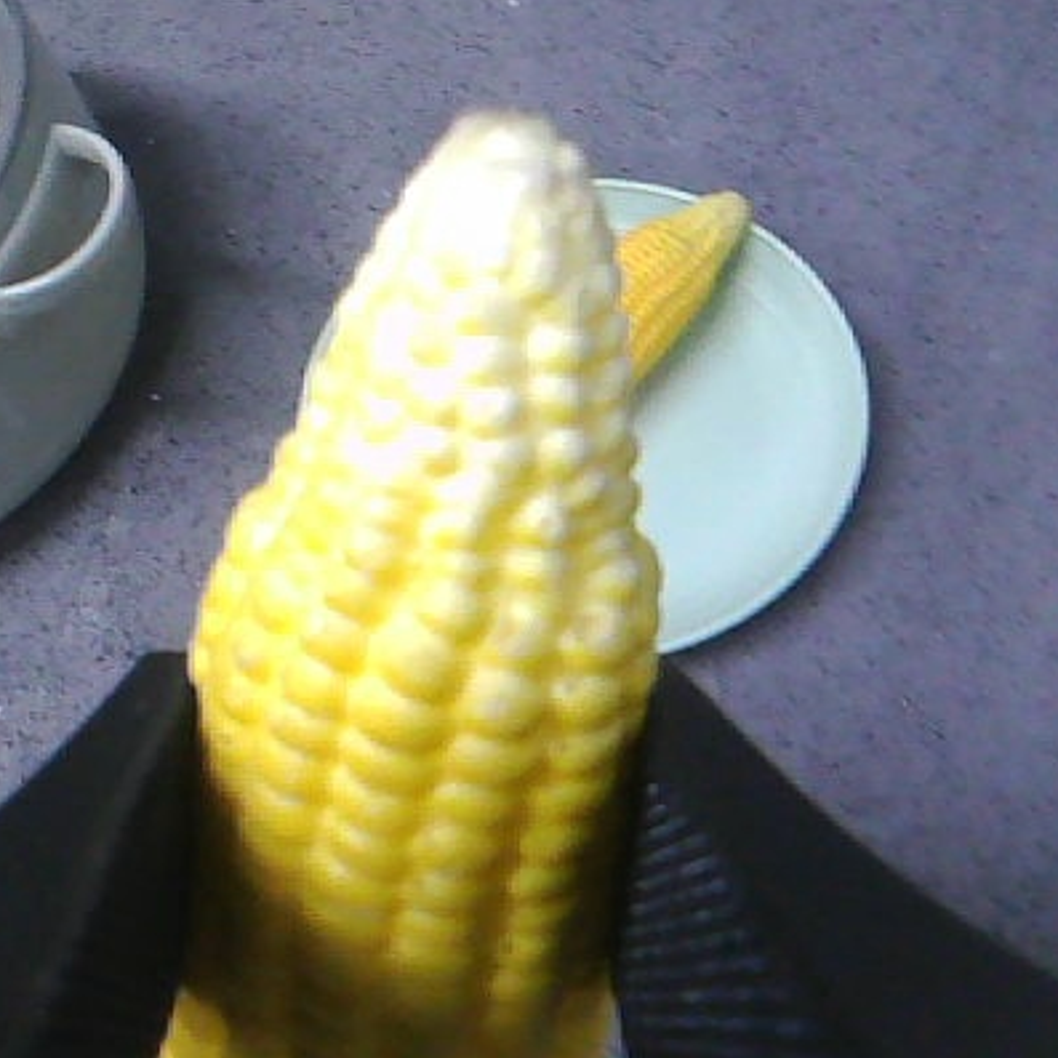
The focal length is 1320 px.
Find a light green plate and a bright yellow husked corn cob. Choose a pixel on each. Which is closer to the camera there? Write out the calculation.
Light green plate: pixel (752, 411), depth ≈ 46.2 cm
Bright yellow husked corn cob: pixel (427, 630), depth ≈ 9.5 cm
Comparison: 9.5 < 46.2
Closer: bright yellow husked corn cob
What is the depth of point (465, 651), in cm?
9.5
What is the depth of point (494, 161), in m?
0.10
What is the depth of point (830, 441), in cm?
45.7
